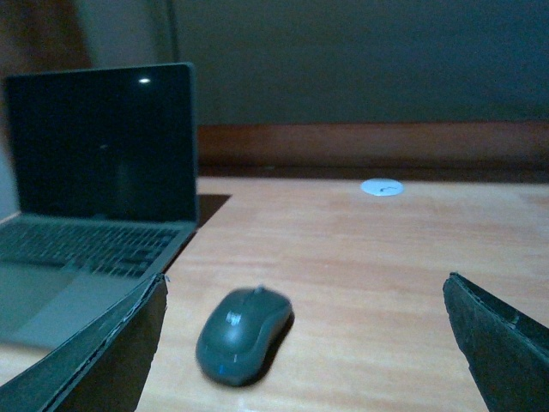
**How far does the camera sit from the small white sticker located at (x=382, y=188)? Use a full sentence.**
Looking through the camera, the small white sticker located at (x=382, y=188) is about 54.9 centimeters away.

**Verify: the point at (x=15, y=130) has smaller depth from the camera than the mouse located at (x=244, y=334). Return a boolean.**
False

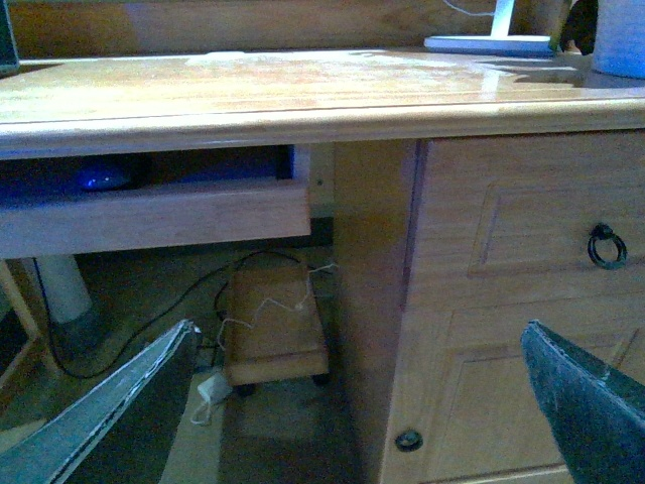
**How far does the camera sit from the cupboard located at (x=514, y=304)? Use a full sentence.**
Looking through the camera, the cupboard located at (x=514, y=304) is about 46.3 centimeters away.

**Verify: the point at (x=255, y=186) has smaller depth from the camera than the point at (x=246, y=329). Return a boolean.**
True

